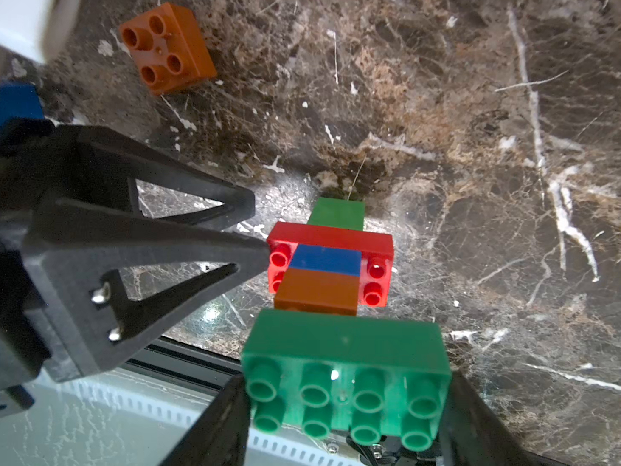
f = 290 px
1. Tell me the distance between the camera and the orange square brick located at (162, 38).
Depth: 14.1 centimeters.
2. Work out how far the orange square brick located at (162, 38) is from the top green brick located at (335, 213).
Looks like 12.0 centimeters.
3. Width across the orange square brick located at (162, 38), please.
roughly 3.6 centimeters
